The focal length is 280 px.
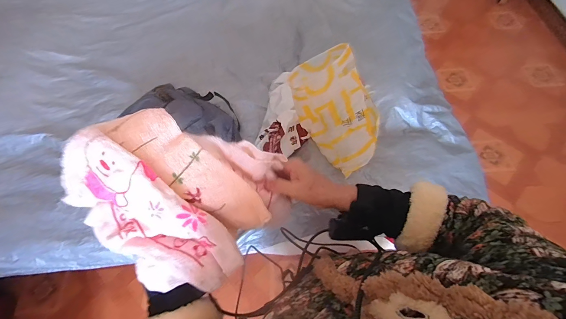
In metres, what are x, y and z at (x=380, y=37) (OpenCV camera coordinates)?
(0.370, -0.467, 1.048)

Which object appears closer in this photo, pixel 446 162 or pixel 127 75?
pixel 446 162

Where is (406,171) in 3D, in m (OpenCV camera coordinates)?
(0.371, 0.035, 0.837)

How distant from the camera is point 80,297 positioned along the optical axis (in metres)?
1.256

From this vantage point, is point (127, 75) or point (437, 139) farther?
point (127, 75)

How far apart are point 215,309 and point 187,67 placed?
3.325 ft

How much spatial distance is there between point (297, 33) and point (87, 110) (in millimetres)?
867

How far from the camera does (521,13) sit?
209.0 cm

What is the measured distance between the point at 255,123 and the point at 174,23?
2.300 feet

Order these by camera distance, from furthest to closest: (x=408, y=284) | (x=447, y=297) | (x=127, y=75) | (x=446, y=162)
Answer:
(x=127, y=75), (x=446, y=162), (x=408, y=284), (x=447, y=297)

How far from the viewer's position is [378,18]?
3.691 ft

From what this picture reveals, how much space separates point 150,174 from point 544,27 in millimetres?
2845

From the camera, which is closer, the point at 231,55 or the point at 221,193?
the point at 221,193

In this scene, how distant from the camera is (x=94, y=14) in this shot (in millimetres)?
1259

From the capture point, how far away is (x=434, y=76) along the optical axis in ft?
3.560

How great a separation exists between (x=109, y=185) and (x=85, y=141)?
0.241 feet

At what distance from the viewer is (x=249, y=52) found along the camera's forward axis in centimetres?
117.5

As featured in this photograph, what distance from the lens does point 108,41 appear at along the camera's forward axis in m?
1.221

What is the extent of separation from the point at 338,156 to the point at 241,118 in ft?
1.272

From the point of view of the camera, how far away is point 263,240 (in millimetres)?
854

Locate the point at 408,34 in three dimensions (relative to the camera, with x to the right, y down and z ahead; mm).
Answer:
(514, -513, 1123)

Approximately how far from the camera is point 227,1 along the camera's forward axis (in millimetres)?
1257

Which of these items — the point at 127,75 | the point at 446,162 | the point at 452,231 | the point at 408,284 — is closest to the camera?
the point at 408,284
